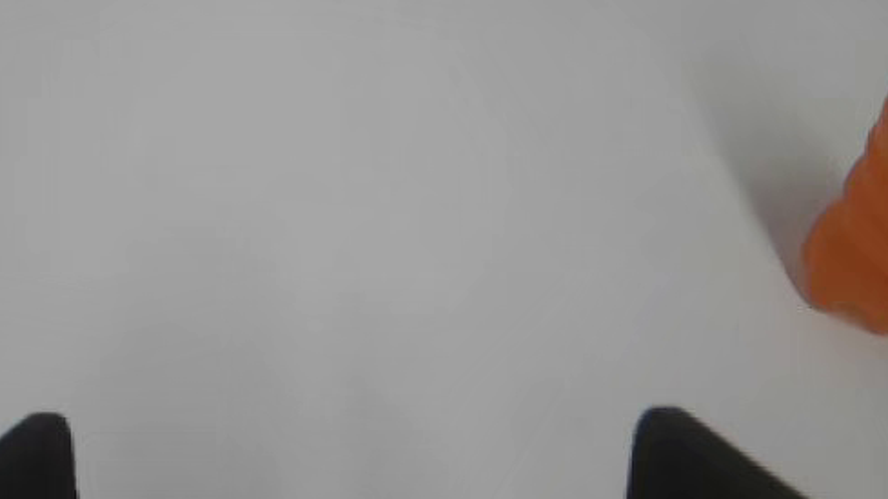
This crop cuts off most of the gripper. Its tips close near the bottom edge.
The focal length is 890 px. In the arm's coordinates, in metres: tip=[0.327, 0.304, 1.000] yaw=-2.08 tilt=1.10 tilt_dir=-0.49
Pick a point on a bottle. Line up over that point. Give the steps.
Bottle: pixel (859, 247)
Where the gripper would land: below the image
Offset right in the image ≈ 0.224 m
Offset up in the image ≈ 0.206 m
Image right, in the arm's axes = (cos(yaw), sin(yaw)) = (cos(-2.08), sin(-2.08)) = (-0.487, -0.873)
Image up, in the arm's axes = (-sin(yaw), cos(yaw)) = (0.873, -0.487)
Move = offset right · image right + offset up · image up = 0.224 · (-0.487, -0.873) + 0.206 · (0.873, -0.487) = (0.071, -0.296) m
New position = tip + move = (0.327, 0.304) + (0.071, -0.296) = (0.398, 0.008) m
Length of the move = √(0.071² + (-0.296)²) = 0.304 m
Lined up to begin with (within 0.02 m)? 0.304 ≥ 0.02, so no
